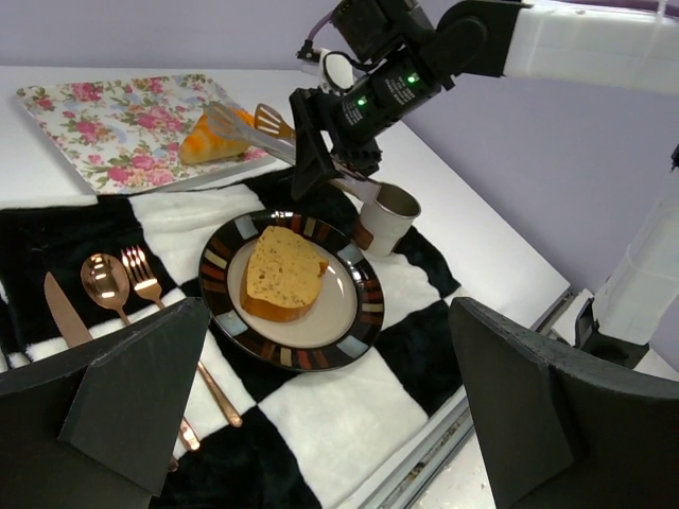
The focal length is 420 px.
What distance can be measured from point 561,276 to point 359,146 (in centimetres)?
56.0

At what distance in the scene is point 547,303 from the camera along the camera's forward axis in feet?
2.36

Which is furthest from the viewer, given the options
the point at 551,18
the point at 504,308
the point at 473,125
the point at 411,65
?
the point at 473,125

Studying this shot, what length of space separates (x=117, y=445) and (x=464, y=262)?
0.65 m

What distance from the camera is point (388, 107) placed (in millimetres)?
410

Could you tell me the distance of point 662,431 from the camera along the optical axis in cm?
5.2

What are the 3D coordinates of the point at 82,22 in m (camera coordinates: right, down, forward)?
(-0.366, -0.334, 0.577)

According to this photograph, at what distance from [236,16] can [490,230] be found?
0.60 metres

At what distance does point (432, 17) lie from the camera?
847 mm

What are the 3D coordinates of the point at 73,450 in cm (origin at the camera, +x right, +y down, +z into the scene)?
(-5.1, 3.6, 7.8)

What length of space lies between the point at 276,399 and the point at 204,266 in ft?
0.52

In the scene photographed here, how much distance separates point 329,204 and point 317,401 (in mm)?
303

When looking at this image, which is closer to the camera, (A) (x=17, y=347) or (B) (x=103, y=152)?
(A) (x=17, y=347)

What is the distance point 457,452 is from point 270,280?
281 millimetres

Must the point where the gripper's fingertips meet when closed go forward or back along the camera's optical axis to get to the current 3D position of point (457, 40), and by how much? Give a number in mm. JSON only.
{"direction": "forward", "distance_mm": 195}

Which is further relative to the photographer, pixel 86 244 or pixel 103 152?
pixel 103 152

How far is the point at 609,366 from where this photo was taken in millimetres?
84

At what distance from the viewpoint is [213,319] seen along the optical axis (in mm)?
408

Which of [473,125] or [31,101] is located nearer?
[31,101]

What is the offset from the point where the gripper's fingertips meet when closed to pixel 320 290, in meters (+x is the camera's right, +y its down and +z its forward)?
(-0.020, 0.020, 0.357)

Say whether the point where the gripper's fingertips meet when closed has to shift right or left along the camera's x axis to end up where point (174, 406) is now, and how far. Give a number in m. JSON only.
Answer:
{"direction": "left", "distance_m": 0.044}

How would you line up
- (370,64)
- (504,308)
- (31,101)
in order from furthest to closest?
(504,308) > (31,101) > (370,64)

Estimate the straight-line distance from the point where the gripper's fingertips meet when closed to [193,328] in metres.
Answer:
0.05

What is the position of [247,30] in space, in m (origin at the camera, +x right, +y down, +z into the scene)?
(-0.174, -0.422, 0.755)

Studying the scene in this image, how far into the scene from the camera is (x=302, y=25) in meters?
0.83

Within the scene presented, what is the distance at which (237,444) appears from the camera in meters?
0.36

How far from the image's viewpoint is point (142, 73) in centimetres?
66.3
